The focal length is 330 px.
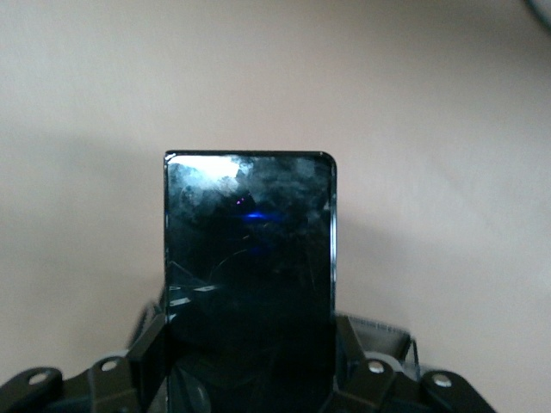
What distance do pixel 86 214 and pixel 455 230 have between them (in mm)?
335

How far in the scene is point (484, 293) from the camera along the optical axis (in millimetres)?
336

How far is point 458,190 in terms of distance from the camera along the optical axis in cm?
31.5

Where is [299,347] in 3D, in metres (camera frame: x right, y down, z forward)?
(0.009, 0.060, 0.142)

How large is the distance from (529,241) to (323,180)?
309mm

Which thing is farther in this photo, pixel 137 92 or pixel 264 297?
pixel 137 92

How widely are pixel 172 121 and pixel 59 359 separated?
0.231m

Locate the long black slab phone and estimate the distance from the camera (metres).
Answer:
(250,274), 0.140 metres

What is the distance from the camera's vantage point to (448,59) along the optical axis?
0.968 ft

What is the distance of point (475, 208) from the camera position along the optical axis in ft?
1.051

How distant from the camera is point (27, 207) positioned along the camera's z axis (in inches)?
10.61

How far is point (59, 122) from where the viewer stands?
26.3 centimetres

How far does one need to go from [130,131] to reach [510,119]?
1.124ft

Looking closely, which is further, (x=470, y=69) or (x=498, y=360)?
(x=498, y=360)

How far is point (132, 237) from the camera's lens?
284mm

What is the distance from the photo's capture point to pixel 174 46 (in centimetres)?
26.6

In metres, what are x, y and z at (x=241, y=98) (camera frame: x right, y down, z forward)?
(-0.030, -0.091, 0.278)

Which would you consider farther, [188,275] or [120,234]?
[120,234]
